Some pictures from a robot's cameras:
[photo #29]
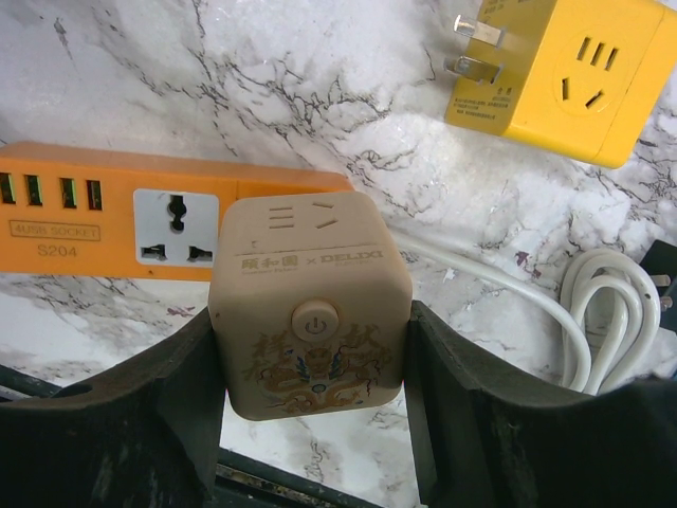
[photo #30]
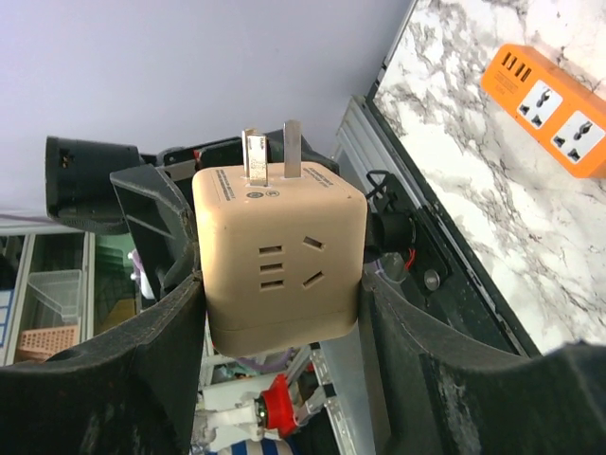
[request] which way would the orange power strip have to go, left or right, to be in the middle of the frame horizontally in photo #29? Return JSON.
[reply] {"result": "right"}
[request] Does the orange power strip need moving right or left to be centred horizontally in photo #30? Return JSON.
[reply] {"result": "left"}
